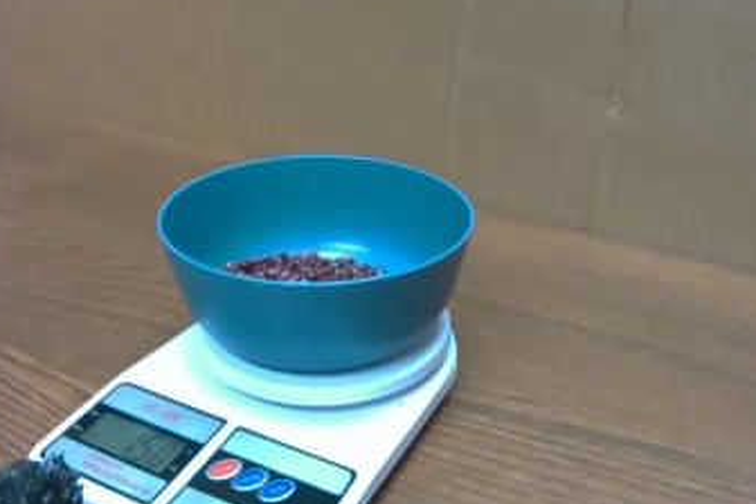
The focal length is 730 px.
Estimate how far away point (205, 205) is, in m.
0.425
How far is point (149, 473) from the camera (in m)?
0.328
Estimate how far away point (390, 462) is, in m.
0.347
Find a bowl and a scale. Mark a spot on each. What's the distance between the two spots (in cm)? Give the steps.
Bowl: at (370, 210), depth: about 47.1 cm
Scale: at (230, 453), depth: about 33.9 cm
Offset in the image plane: about 12.9 cm
Depth offset = 47.1 - 33.9 = 13.2 cm
Straight-line distance = sqrt(offset in the image plane^2 + depth offset^2) = sqrt(12.9^2 + 13.2^2) = 18.5 cm
